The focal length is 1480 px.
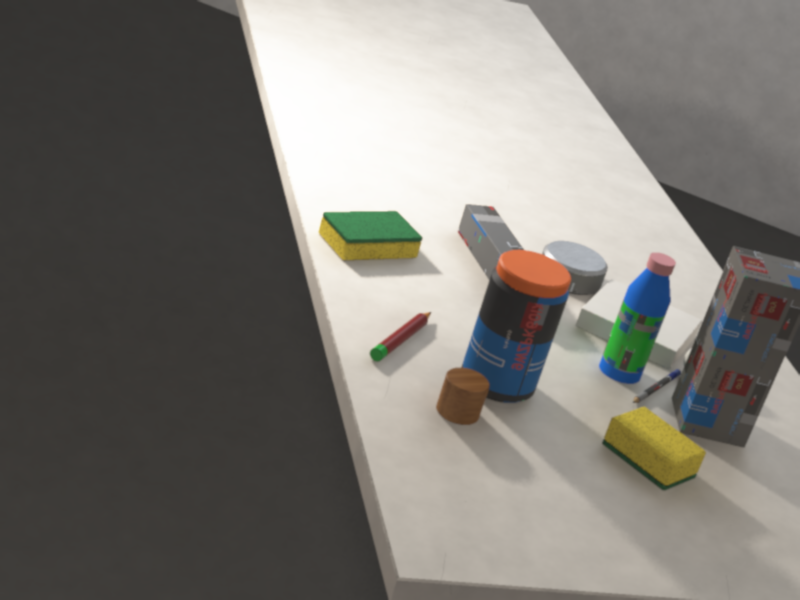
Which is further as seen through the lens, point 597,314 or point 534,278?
point 597,314

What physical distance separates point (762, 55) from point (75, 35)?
2.029m

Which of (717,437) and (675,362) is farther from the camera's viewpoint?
(675,362)

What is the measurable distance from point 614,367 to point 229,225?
6.666 ft

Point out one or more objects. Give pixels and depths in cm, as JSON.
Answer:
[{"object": "box", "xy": [739, 347], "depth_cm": 156.9}, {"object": "pen", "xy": [656, 386], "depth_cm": 168.5}]

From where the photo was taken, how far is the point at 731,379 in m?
1.588

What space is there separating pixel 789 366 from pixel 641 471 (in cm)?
39.6

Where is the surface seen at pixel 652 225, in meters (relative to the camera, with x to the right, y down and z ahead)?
(0.361, -0.106, 2.112)

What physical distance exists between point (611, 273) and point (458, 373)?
47.5 centimetres

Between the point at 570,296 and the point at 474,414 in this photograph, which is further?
the point at 570,296

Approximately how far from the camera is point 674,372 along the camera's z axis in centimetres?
172.4

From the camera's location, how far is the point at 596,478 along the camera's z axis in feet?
4.924

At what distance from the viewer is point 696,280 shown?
78.17 inches

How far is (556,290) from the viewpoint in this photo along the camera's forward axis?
1521mm

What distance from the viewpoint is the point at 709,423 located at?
161.5cm

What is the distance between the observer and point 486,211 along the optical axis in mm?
1901

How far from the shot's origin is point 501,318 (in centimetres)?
153.6

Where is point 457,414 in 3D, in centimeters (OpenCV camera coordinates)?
(5.9, 11.8, 151.7)
